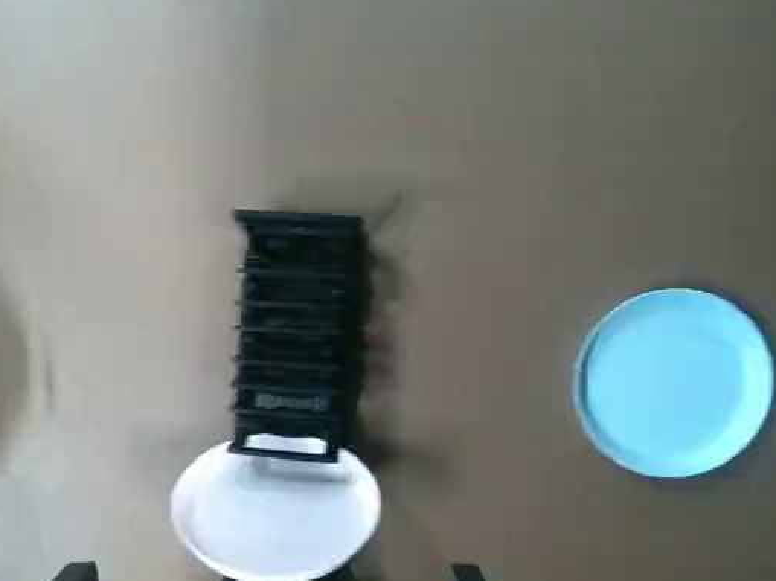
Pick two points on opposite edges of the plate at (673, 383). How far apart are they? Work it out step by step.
Actual span ≈ 18.8 cm
Opposite edges: (674, 288), (674, 479)
Apparent span = 479 - 288 = 191 px
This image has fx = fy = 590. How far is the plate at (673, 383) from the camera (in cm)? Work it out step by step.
Distance = focal length · actual span / apparent span = 590 · 18.8 / 191 = 58.1 cm
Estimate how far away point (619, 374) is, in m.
0.587
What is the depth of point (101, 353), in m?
0.633
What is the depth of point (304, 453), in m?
0.564
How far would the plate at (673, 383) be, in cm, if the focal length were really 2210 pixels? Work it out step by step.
Distance = focal length · actual span / apparent span = 2210 · 18.8 / 191 = 217.5 cm
